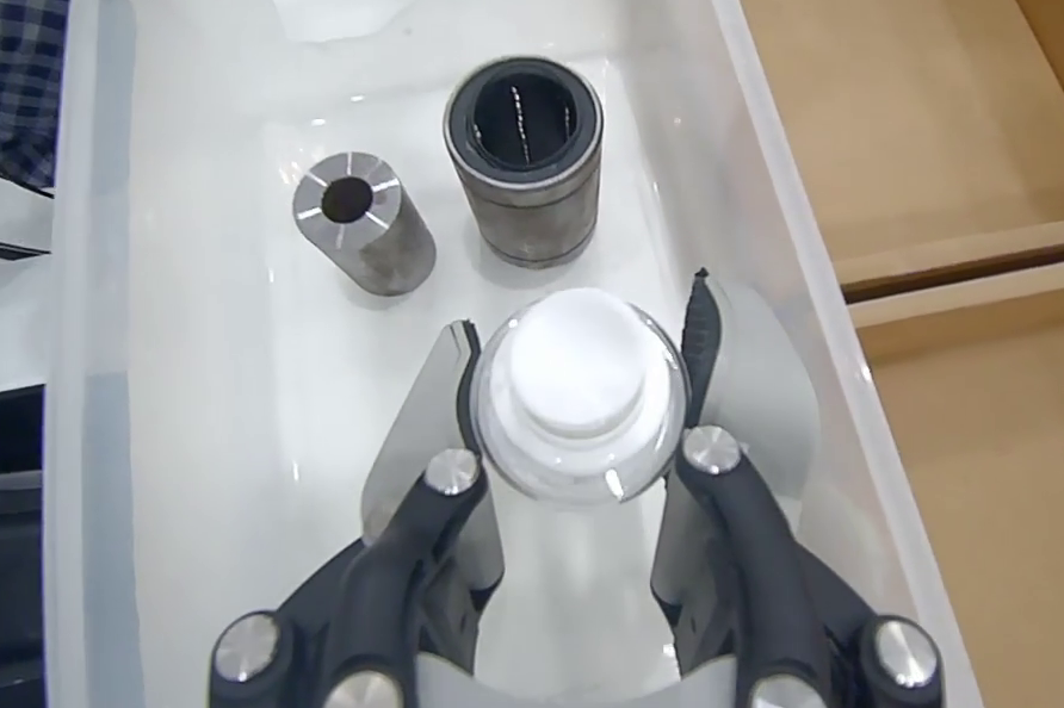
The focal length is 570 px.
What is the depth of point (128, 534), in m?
0.14
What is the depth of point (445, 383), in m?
0.11
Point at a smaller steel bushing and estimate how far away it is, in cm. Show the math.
Position in the image: (363, 224)
Endpoints: (332, 260), (402, 190)
Size in the image = sqrt((402 - 332)**2 + (260 - 190)**2) = 99 px
Actual size ~ 3.4 cm
Depth = focal length * actual size / size in the image = 570 * 3.4 / 99 = 19.6 cm
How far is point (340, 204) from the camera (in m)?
0.20
